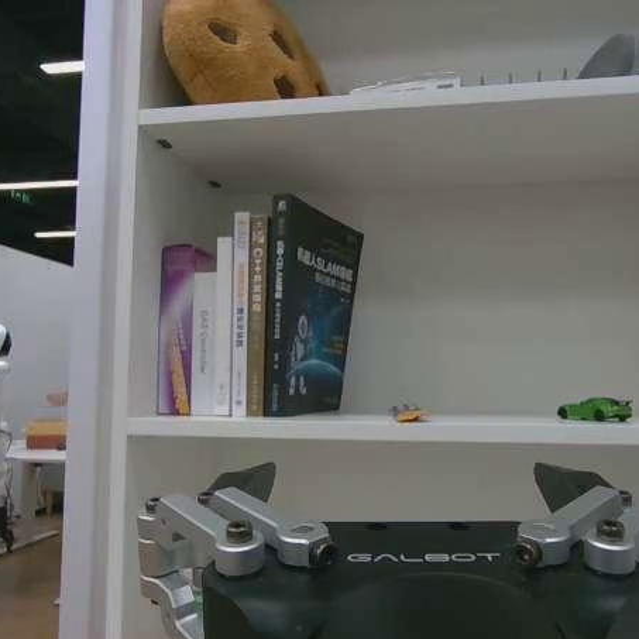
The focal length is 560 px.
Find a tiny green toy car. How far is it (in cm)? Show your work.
Pixel: (595, 408)
Opposite edges: (557, 409), (631, 409)
Size in the image = 631 - 557 = 74 px
True size: about 7.6 cm
Distance from the camera = focal length * true size / size in the image = 560 * 7.6 / 74 = 57.5 cm
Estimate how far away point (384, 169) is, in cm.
73.4
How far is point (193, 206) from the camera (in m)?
0.751
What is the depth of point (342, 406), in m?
0.804
